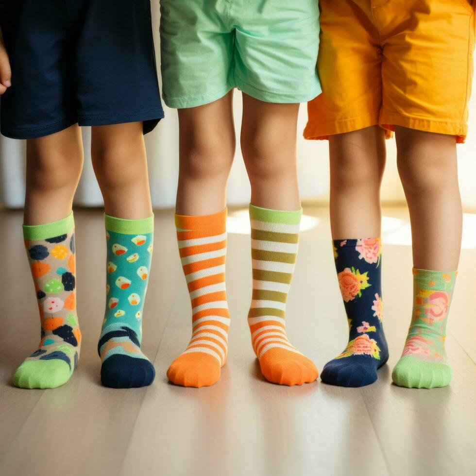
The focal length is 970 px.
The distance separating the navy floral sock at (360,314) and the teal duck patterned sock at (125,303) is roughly 0.3 m.
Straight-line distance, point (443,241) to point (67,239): 0.5 m.
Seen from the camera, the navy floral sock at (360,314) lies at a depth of 1.3 m.
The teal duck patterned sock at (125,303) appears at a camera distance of 1.3 m.
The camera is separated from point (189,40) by 1.2 m.
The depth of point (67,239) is 1.3 m.
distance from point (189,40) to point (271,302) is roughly 0.4 m
